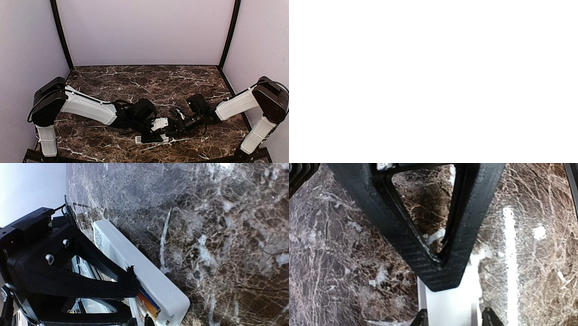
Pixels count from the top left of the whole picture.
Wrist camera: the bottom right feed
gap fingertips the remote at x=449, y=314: 0.4 cm
